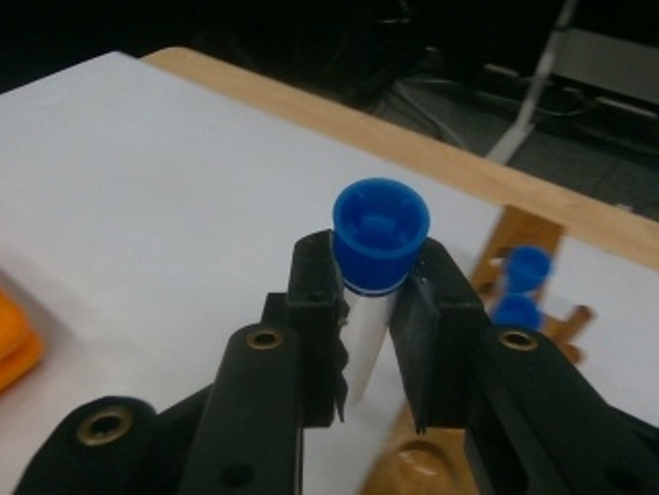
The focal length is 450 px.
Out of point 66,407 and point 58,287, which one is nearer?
point 66,407

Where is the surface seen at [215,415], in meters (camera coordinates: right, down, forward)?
(-0.014, 0.021, 0.055)

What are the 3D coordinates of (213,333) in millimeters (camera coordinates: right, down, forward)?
(-75, 55, 288)

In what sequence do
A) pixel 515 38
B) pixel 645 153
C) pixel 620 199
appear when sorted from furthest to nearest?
pixel 515 38 > pixel 645 153 > pixel 620 199

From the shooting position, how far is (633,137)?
5.715ft

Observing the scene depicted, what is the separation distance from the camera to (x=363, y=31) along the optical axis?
1.49 metres

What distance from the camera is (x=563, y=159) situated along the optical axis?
5.282 feet

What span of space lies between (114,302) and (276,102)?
333 millimetres

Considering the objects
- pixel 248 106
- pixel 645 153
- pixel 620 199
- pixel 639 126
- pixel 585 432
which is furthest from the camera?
pixel 639 126

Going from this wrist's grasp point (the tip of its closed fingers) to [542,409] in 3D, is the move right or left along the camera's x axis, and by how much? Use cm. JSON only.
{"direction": "right", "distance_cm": 2.0}

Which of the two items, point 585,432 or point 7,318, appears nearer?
point 585,432

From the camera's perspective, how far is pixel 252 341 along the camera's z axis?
70 millimetres

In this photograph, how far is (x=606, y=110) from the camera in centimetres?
185.6

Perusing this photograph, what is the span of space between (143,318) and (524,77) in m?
2.16

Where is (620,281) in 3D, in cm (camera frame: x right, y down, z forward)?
(22.1, 2.6, 34.2)

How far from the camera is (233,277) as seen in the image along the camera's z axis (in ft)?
1.05

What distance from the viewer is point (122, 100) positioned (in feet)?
1.60

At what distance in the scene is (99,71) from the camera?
53.0 centimetres

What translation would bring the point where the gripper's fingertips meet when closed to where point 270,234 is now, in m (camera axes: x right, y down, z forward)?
(-0.053, -0.017, 0.242)

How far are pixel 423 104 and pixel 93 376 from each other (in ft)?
5.86

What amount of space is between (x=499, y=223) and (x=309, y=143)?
0.24 metres

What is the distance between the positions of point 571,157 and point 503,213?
1603 millimetres

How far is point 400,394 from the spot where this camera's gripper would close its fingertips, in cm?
17.7

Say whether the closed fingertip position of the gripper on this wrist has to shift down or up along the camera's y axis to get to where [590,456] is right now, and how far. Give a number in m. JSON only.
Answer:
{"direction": "down", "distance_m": 0.017}

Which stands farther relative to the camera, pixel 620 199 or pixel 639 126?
pixel 639 126

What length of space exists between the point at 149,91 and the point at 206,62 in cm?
13.2

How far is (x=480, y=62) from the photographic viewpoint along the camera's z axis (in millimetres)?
1594
